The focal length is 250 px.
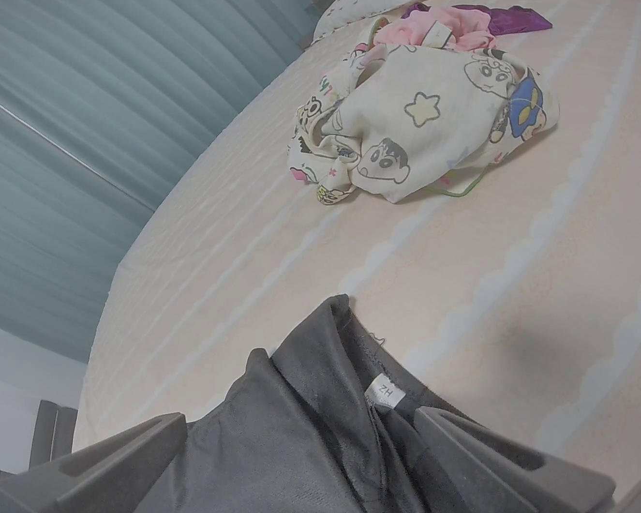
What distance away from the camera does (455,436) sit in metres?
0.06

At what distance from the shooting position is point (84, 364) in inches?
60.81

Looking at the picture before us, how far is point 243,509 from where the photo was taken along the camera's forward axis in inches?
4.19

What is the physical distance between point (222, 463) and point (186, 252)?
0.40 m

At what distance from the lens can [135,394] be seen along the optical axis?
0.980 ft

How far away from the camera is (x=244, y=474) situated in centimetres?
12.1

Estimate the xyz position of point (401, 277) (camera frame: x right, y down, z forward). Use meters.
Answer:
(0.056, 0.014, 0.169)

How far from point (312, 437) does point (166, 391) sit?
0.25 metres

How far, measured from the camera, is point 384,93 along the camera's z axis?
6.12 inches

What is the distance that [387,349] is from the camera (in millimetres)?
146

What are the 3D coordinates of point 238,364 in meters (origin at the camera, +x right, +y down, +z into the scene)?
(-0.075, 0.098, 0.209)

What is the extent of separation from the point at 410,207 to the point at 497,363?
13.0cm

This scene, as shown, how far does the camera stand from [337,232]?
23.0 cm

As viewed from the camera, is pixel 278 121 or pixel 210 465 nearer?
pixel 210 465

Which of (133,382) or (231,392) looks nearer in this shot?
(231,392)

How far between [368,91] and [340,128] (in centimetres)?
3.9

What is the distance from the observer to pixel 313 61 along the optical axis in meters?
0.76

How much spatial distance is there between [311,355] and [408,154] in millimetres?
149

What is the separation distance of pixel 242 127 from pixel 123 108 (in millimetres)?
891

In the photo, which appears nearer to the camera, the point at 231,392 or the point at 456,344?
the point at 456,344

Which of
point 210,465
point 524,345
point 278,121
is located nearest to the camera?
point 524,345

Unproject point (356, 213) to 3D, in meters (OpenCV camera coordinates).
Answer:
(0.033, -0.039, 0.229)

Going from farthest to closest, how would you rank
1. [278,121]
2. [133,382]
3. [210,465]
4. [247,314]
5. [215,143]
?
1. [215,143]
2. [278,121]
3. [133,382]
4. [247,314]
5. [210,465]
